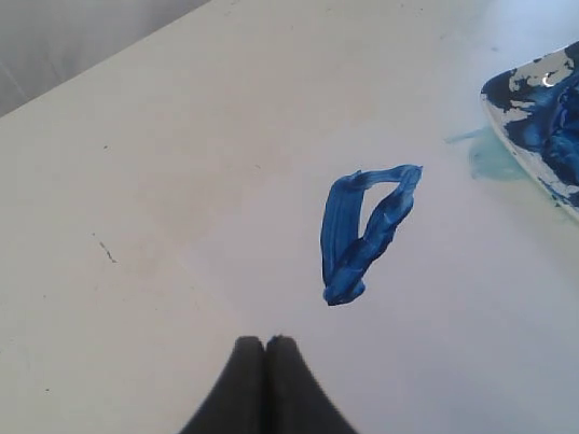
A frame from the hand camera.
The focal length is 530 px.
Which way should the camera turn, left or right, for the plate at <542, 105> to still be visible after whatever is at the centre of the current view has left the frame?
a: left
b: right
b: right

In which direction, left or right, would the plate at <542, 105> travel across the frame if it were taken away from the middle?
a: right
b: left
a: right

